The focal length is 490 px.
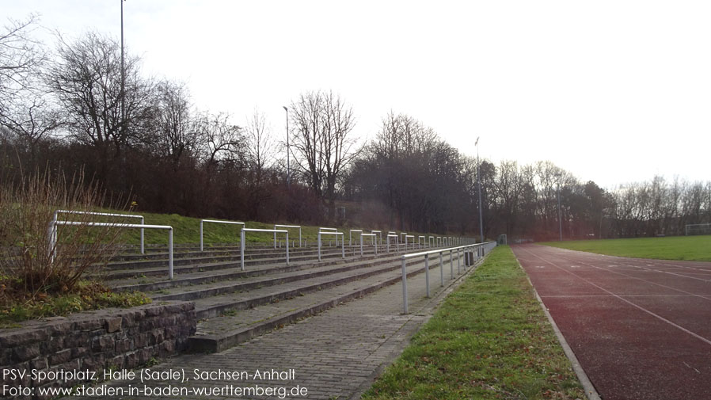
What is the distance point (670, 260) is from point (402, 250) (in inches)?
531

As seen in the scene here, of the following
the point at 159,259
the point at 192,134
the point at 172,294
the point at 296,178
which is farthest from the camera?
the point at 296,178

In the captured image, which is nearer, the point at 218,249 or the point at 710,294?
the point at 710,294

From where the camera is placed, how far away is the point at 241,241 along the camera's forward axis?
1095 centimetres

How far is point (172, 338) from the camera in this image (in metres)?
5.69

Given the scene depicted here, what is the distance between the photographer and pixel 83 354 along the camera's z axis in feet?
14.7

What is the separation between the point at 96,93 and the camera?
2156cm

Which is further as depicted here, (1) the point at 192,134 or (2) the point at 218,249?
(1) the point at 192,134

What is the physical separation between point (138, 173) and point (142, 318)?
18329 millimetres

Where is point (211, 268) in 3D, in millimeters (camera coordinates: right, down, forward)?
(-3337, 1581, 11391)

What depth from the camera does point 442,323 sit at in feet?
25.1

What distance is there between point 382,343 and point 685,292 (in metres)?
8.95

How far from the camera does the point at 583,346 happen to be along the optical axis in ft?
20.3

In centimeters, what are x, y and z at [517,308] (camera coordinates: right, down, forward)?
(304, 203, 920)

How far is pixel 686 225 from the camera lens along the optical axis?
77.8 metres

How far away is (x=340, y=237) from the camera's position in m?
30.2

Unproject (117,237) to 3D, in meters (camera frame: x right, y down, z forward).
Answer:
(-2.89, 0.45, 5.95)

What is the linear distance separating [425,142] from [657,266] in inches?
1451

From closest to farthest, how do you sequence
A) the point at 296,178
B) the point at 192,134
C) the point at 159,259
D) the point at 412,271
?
the point at 159,259, the point at 412,271, the point at 192,134, the point at 296,178

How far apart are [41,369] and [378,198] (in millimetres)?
48431

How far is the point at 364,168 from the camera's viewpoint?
4950 centimetres

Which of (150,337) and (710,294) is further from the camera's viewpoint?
(710,294)

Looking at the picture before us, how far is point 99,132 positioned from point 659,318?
21.3 metres
